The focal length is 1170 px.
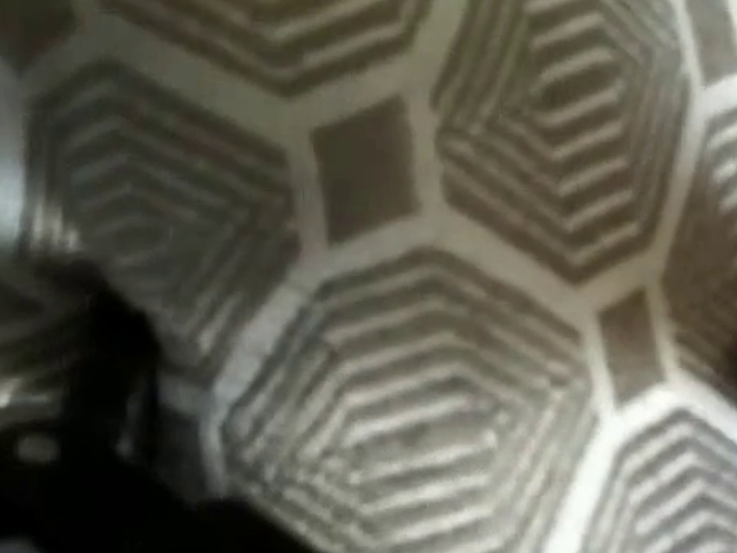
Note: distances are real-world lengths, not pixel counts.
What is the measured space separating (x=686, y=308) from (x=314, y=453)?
0.181 ft

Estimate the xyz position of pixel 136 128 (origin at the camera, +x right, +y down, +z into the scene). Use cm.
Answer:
(-2.6, -1.6, 12.6)

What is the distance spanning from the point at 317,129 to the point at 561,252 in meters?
0.035

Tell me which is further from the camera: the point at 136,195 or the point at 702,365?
the point at 702,365

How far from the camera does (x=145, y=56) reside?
0.124 metres

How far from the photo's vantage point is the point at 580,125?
0.147m

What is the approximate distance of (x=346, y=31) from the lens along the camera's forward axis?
130 millimetres

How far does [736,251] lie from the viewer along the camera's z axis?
0.163 metres

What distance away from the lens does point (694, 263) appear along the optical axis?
15.8cm

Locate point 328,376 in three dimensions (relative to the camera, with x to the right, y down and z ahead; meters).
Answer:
(-0.005, 0.011, 0.133)

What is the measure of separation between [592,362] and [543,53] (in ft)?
0.125

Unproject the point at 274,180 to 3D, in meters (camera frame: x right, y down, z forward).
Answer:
(-0.011, -0.011, 0.129)

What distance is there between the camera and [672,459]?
0.154 meters

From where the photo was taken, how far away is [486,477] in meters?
0.139

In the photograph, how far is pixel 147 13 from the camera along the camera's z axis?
0.123 meters

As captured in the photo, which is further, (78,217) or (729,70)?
(729,70)

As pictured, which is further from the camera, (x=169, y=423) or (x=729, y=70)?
(x=729, y=70)

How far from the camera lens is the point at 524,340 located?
0.465ft

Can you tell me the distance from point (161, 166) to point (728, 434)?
0.274ft
